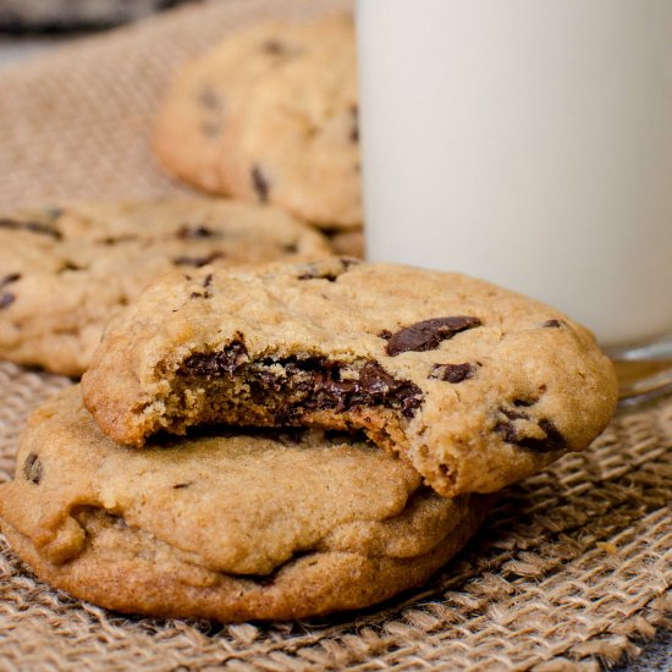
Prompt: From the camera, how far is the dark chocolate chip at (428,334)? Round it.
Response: 24 cm.

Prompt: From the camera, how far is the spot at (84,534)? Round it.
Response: 23 cm.

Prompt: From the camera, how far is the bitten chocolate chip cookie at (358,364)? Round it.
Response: 24 cm.

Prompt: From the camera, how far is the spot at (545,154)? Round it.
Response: 28 cm.

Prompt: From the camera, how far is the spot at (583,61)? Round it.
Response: 27 cm.

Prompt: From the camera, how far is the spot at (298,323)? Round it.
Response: 25 cm.

